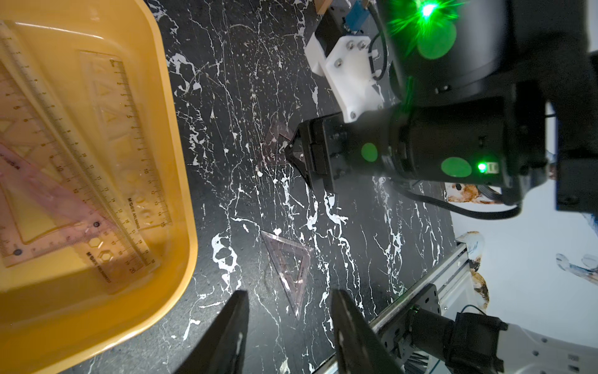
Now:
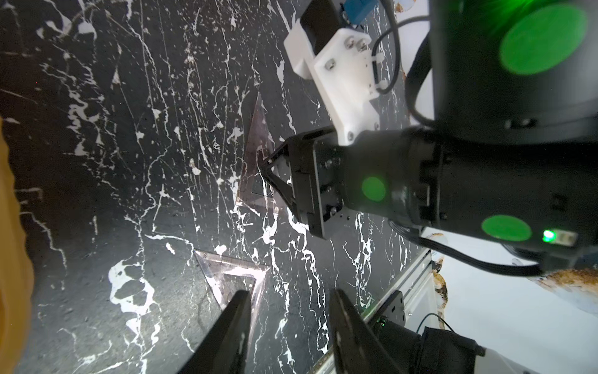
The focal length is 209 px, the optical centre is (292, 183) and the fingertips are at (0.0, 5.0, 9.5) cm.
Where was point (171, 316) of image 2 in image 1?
[247, 276]
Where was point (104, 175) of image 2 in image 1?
[208, 177]
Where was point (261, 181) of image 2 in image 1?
[303, 181]
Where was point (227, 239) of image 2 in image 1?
[282, 224]
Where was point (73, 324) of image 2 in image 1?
[194, 272]
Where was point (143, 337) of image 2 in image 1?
[231, 287]
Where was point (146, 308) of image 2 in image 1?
[232, 268]
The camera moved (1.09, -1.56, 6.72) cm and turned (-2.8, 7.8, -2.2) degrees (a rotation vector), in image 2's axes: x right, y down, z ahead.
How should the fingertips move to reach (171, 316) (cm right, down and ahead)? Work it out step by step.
In image 1: (247, 276)
Lens distortion: small
Without the rotation = (247, 276) rotated by (2.8, -7.8, 2.2) degrees = (214, 265)
Shift in y = 265 - 316 = -51 px
Pixels from centre = 265 - 183 = 82 px
Depth = (focal length * move down - pixels from centre * move ahead) / shift = (209 * (-1.56) - 82 * 6.72) / (-51) = (-326.04 - 551.04) / (-51) = -877.08 / (-51) = 17.2 cm
Right of the camera ~ -9.9 cm
Down from the camera ~ 10.3 cm
From the fingertips = (right, down, depth) - fingertips = (-9.9, 10.3, 17.2) - (0.0, 5.0, 9.5) = (-9.9, 5.3, 7.7) cm
Between the fingers? no
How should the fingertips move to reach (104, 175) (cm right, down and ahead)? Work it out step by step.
In image 1: (208, 177)
Lens distortion: small
Without the rotation = (208, 177) rotated by (2.8, -7.8, 2.2) degrees = (173, 162)
Shift in x = 173 - 104 = 69 px
Pixels from centre = 173 - 292 = -119 px
Depth = (focal length * move right - pixels from centre * move ahead) / shift = (209 * 1.09 - (-119) * 6.72) / 69 = (227.81 - (-799.68)) / 69 = 1027.49 / 69 = 14.9 cm
Right of the camera = (x - centre x) * depth / focal length = (104 - 292) * 14.9 / 209 = -13.4 cm
Down from the camera = (y - centre y) * depth / focal length = (175 - 183) * 14.9 / 209 = -0.6 cm
From the fingertips = (right, down, depth) - fingertips = (-13.4, -0.6, 14.9) - (0.0, 5.0, 9.5) = (-13.4, -5.6, 5.4) cm
Between the fingers? no
